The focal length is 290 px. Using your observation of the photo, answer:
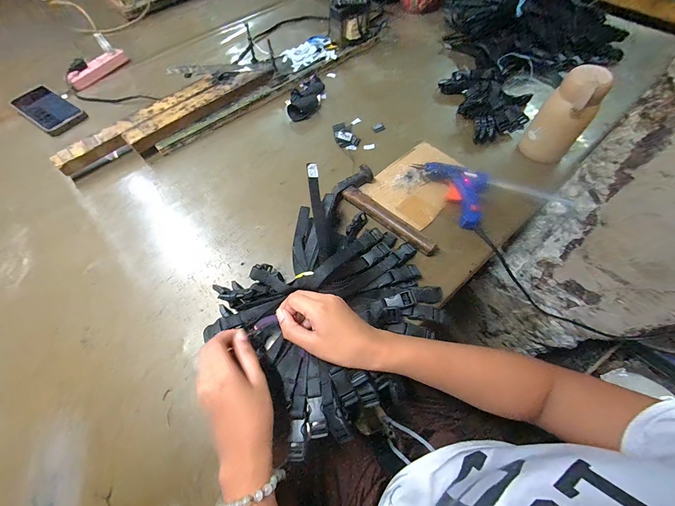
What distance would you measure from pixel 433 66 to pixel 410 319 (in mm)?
603

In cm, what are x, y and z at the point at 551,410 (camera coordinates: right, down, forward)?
(22.4, 16.5, 30.1)

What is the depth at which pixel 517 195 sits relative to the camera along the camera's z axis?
45.7cm

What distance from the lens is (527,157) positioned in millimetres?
526

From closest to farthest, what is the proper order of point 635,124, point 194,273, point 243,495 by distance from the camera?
point 243,495
point 635,124
point 194,273

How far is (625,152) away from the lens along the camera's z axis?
11.74 inches

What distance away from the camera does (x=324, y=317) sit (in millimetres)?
313

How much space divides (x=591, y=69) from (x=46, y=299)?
1.355 m

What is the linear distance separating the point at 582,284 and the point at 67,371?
1.302 meters

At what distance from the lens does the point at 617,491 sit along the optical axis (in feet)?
0.675

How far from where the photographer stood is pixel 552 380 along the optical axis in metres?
0.303

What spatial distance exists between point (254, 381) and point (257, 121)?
1.650ft

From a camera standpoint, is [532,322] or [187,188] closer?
[187,188]

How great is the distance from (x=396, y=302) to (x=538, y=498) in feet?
0.719

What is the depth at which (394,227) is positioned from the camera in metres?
0.444

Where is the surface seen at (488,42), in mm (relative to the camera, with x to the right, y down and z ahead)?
(351, -490, 670)

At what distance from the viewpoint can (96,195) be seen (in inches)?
20.24

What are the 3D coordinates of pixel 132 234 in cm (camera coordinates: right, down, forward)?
(-34.2, -3.1, 48.0)

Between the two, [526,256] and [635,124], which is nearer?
[635,124]

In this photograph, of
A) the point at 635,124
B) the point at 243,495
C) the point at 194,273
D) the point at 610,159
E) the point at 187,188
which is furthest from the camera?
the point at 187,188

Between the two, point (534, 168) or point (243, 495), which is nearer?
point (243, 495)

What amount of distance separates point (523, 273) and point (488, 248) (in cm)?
12.4

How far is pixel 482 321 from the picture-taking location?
704 mm
